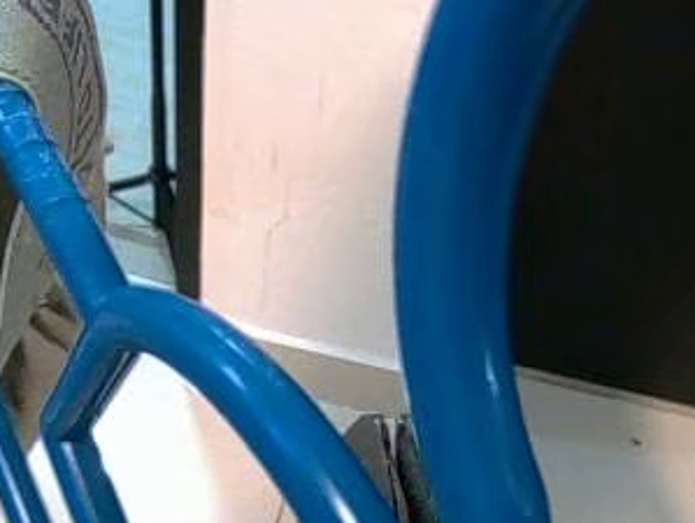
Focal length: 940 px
Prompt: Distance of the spot at pixel column 268, row 217 from the lens? Reply in plain English.
Response: Looks like 104.7 cm.

Prompt: Let me know the depth of the spot at pixel column 321, row 112. Reply in plain English.
Response: Somewhere near 96.7 cm.

Prompt: Using depth, how far is the spot at pixel column 321, row 112 from the spot at pixel column 312, row 19? Reply in plain English.
Response: About 9.5 cm, straight-line.

